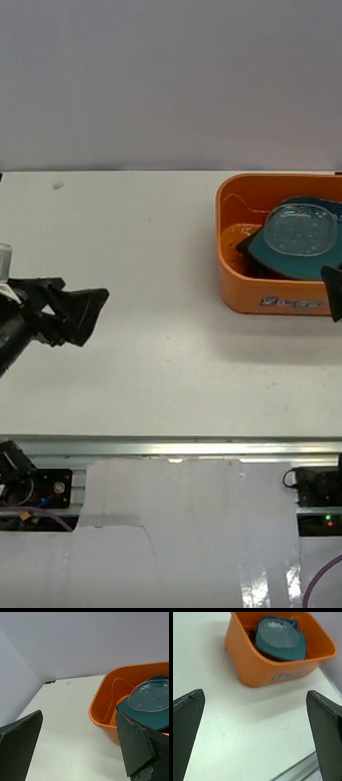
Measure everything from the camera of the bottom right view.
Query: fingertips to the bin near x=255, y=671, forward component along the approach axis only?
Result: 0.270 m
